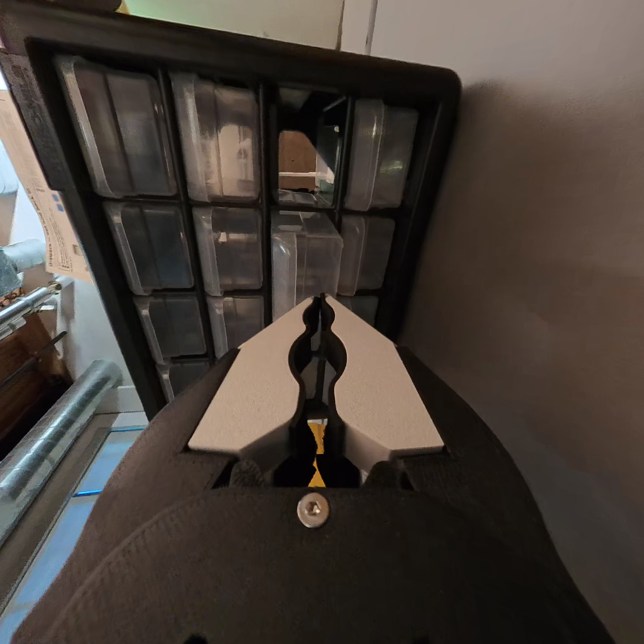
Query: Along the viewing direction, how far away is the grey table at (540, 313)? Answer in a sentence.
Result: The distance from the camera to the grey table at (540, 313) is 108 millimeters.
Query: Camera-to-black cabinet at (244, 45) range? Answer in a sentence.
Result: The distance between the lens and the black cabinet at (244, 45) is 123 millimeters.
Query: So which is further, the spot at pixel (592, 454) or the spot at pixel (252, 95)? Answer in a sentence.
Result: Comparing how far the spot at pixel (592, 454) and the spot at pixel (252, 95) are from the camera, the farther is the spot at pixel (252, 95).
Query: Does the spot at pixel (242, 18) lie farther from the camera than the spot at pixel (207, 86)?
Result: yep
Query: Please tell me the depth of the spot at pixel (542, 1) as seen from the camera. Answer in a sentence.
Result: The scene depth at the spot at pixel (542, 1) is 105 millimeters.
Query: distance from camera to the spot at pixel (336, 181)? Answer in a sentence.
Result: The spot at pixel (336, 181) lies at roughly 168 millimeters from the camera.
